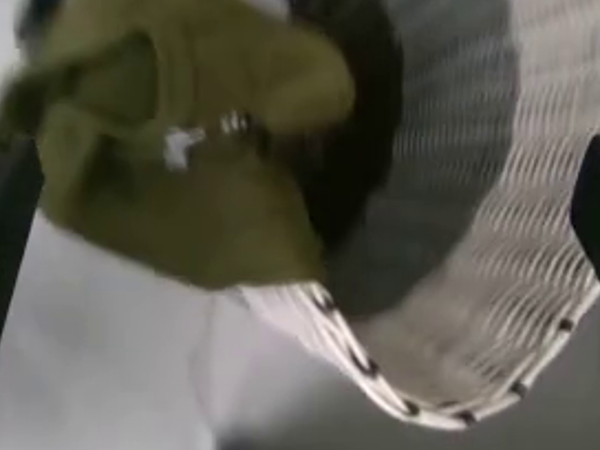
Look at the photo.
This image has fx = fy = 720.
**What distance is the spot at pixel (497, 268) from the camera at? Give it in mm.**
487mm or so.

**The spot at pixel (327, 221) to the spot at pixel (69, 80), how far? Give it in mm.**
Straight line: 415mm.

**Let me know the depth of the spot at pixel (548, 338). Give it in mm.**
About 408mm from the camera.

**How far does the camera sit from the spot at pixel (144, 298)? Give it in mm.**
753mm, roughly.

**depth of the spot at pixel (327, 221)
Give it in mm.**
Depth: 703mm.

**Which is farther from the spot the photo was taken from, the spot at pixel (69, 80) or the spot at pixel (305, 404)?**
Farther: the spot at pixel (305, 404)

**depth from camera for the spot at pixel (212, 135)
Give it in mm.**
Approximately 301mm.

